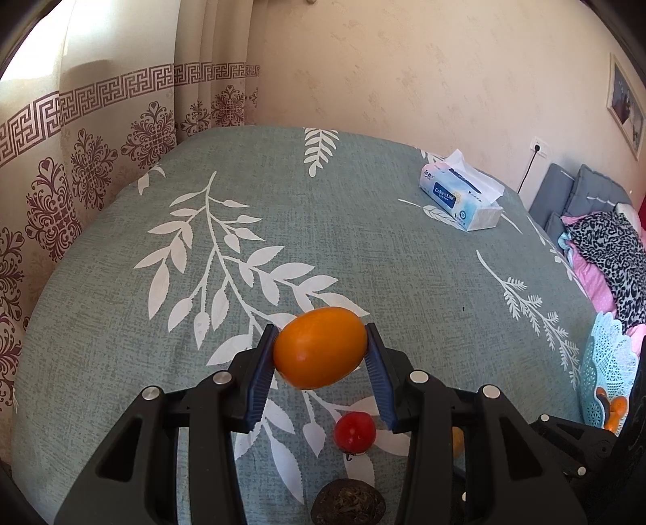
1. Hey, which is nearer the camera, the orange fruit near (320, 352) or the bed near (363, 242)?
the orange fruit
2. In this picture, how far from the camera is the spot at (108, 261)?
6.8 in
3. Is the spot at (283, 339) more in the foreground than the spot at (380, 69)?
yes
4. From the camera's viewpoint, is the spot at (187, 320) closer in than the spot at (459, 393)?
no
